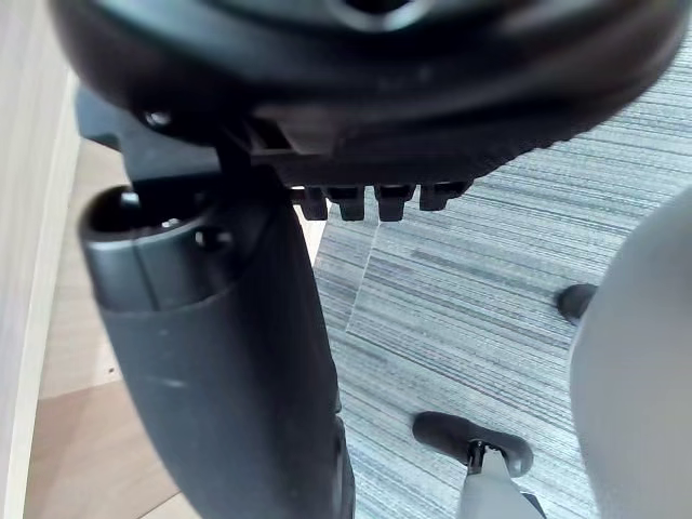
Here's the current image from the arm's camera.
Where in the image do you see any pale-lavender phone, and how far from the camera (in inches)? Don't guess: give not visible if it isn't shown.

not visible

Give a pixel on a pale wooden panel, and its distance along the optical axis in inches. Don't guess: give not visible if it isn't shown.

(29, 217), 11 inches

